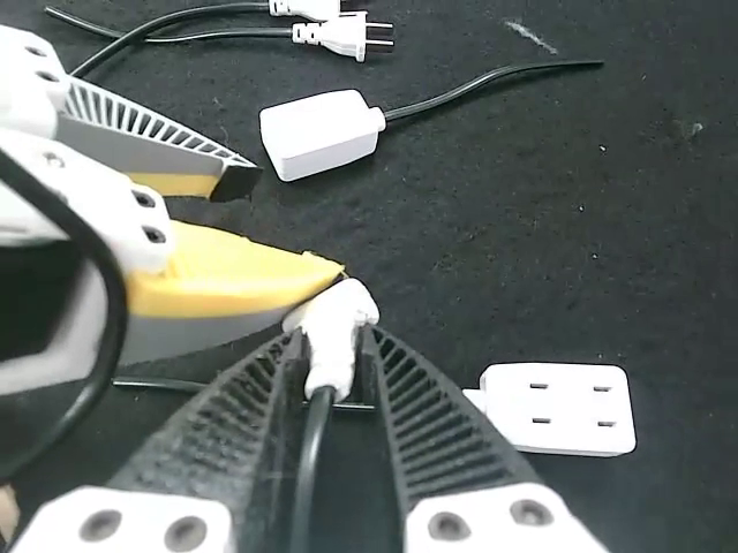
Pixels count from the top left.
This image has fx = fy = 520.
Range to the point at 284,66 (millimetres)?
272 millimetres
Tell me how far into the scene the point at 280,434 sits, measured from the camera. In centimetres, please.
10.2 centimetres
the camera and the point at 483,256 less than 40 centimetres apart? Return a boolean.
True
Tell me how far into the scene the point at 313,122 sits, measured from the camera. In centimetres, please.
23.1 centimetres
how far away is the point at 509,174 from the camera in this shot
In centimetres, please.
25.1 centimetres
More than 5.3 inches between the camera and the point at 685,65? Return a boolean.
True
